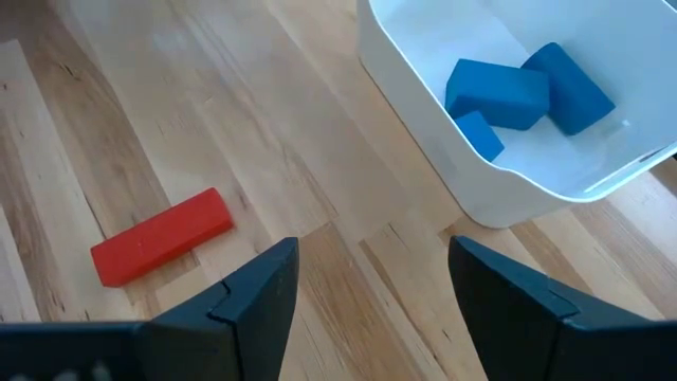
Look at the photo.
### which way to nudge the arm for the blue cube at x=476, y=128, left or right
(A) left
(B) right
(B) right

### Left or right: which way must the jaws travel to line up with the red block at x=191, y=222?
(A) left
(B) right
(A) left

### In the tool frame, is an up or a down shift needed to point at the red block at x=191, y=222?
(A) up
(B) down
(B) down

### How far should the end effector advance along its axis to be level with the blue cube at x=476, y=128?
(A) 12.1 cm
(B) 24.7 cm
(A) 12.1 cm

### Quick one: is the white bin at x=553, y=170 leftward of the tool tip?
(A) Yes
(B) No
(B) No

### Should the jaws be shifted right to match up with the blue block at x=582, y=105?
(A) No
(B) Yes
(B) Yes

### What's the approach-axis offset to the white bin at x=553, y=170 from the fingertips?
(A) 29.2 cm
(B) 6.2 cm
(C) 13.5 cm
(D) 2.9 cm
(C) 13.5 cm

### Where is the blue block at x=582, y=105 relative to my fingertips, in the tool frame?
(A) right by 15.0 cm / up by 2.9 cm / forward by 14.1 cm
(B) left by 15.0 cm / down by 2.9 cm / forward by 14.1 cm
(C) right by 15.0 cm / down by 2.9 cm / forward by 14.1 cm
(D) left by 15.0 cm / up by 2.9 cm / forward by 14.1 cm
(A) right by 15.0 cm / up by 2.9 cm / forward by 14.1 cm

